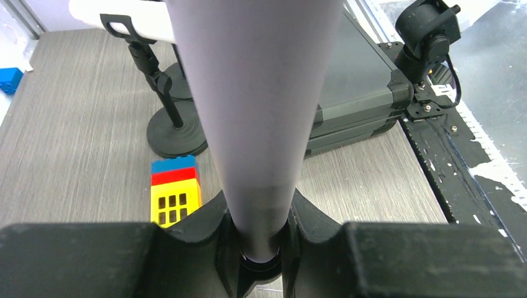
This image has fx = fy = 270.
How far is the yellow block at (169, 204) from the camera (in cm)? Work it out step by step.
Real span ≈ 6.8 cm
Edges: (151, 208), (201, 199)
Span in pixels = sqrt((201 - 151)^2 + (208 - 199)^2) = 51 px
Depth = focal length * real span / span in pixels = 270 * 6.8 / 51 = 36.0 cm
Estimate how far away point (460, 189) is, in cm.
40.8
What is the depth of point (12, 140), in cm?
45.6
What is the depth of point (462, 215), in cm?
38.7
